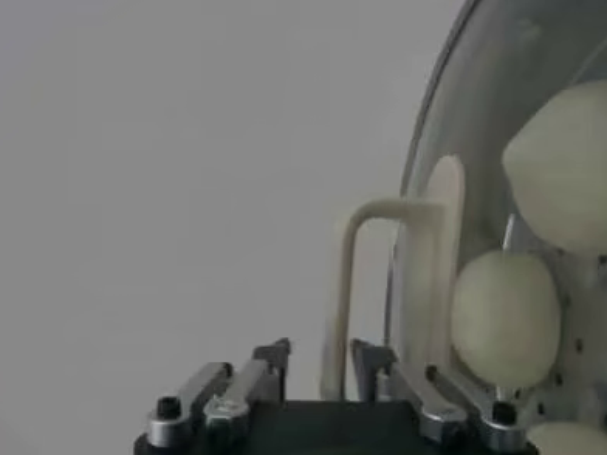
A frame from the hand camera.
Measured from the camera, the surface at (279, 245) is fifty-one centimetres away.
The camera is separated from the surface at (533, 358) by twenty-seven centimetres.
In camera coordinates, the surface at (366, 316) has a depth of fifty-two centimetres.
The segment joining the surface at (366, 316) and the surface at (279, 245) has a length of eleven centimetres.
